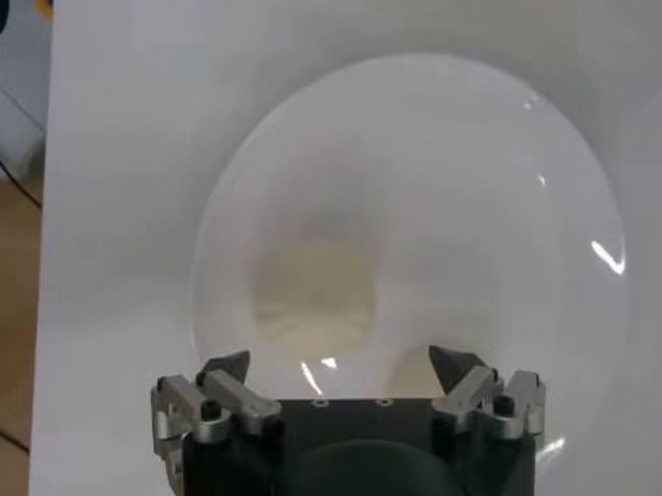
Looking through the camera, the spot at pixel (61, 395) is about 0.271 m away.
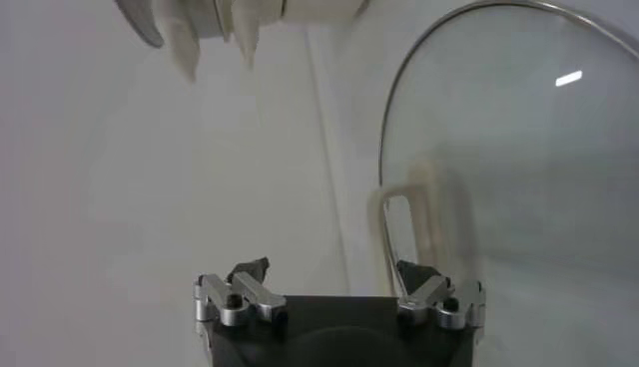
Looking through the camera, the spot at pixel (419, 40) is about 0.261 m away.
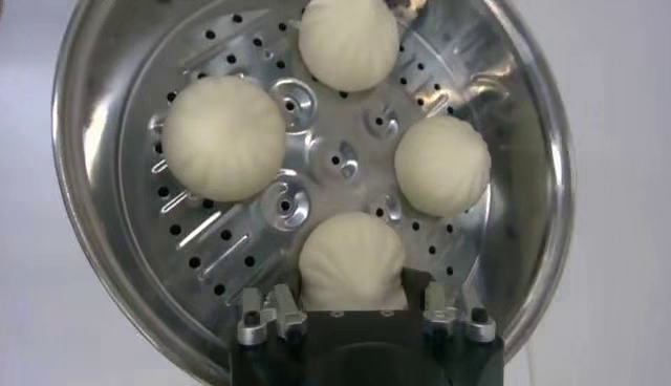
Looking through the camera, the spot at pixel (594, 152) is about 0.381 m away.
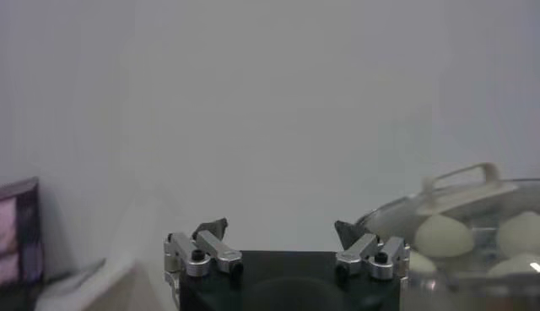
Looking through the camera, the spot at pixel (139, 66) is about 0.671 m away.
